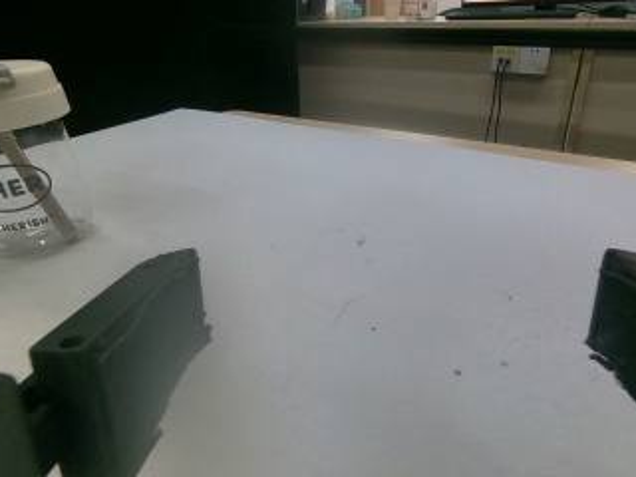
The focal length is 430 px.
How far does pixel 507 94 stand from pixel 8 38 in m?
1.315

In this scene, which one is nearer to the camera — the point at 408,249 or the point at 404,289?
the point at 404,289

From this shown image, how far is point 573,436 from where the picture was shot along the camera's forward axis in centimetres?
15.1

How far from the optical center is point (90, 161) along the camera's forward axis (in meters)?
0.486

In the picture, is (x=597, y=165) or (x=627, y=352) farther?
(x=597, y=165)

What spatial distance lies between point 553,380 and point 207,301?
178 mm

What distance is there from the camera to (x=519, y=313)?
215mm

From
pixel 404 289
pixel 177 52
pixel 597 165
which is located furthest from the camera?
pixel 177 52

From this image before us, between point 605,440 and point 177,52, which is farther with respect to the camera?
point 177,52

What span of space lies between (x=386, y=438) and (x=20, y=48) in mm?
986

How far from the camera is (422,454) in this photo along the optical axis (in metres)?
0.152

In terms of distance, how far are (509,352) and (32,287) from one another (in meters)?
0.271

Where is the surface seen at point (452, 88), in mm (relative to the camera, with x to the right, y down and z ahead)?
(466, -521, 1458)

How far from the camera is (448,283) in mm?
244

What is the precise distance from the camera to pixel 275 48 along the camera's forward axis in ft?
4.516

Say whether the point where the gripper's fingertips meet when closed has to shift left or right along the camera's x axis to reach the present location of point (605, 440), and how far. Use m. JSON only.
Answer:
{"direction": "right", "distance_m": 0.086}

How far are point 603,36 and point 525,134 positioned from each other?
0.350m

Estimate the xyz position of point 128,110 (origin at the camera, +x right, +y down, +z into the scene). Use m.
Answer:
(-0.430, -0.293, 1.026)

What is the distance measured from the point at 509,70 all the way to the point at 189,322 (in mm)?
1512

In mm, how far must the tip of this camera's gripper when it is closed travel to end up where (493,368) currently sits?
106

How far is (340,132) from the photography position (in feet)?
1.741

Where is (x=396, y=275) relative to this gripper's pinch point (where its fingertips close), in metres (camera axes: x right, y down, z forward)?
(0.028, 0.015, 0.143)

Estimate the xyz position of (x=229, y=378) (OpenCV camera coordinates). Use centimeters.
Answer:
(-3.8, 6.1, 19.3)

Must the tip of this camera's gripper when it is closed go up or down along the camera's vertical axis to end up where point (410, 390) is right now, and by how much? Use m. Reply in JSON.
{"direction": "down", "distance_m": 0.057}

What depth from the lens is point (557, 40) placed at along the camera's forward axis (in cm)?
124.8

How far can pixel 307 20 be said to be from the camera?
1.649 meters

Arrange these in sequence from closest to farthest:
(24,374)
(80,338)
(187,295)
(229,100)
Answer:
(80,338) < (187,295) < (24,374) < (229,100)
